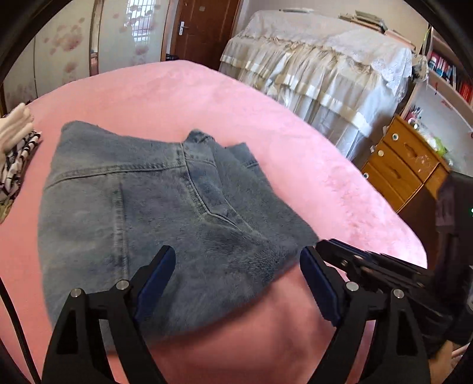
Between the surface at (313, 168) and the pink blanket seen at (236, 118), the one that lies farther from the camera is the pink blanket seen at (236, 118).
From the viewpoint of this photo, the surface at (337, 117) is 761 millimetres away.
From the lens, the surface at (162, 324) is about 108 millimetres away.
From the lens, the surface at (299, 78) is about 825 millimetres away.
In the comparison between the surface at (230, 92) and the surface at (163, 128), the closer to the camera is the surface at (163, 128).
The surface at (134, 63) lies at roughly 1157 millimetres from the camera.
